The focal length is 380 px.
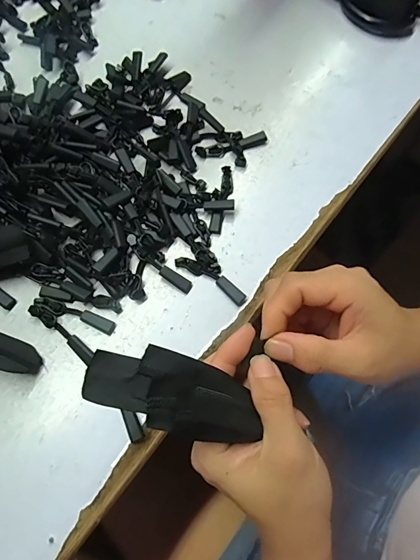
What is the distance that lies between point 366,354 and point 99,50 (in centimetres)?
35.2

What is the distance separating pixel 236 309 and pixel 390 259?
0.578 meters

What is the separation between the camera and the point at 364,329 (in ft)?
0.685

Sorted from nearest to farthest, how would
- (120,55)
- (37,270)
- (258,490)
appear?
(258,490) < (37,270) < (120,55)

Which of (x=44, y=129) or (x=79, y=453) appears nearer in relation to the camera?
(x=79, y=453)

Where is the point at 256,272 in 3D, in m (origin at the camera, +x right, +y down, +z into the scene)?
(0.034, -0.006, 0.279)

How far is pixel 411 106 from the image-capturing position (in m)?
0.332

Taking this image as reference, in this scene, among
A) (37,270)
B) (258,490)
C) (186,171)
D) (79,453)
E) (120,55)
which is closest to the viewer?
(258,490)

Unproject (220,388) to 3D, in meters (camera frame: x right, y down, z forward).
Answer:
(0.005, 0.055, 0.190)

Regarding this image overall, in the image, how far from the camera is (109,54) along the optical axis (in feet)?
1.148

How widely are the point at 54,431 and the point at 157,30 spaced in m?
0.357

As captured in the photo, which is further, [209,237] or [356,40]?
[356,40]

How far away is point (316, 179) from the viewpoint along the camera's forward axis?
1.012 feet

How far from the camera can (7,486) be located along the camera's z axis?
0.767ft

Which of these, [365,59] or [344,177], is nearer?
[344,177]

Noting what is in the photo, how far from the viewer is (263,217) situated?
0.968 ft

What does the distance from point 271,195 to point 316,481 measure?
204 millimetres

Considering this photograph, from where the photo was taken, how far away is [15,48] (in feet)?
1.173

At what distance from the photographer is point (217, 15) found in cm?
37.1

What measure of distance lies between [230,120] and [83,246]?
0.163 metres

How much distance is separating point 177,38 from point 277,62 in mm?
97

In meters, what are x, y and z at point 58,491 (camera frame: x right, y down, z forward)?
(-0.092, 0.129, 0.232)

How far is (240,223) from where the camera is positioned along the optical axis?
0.293m
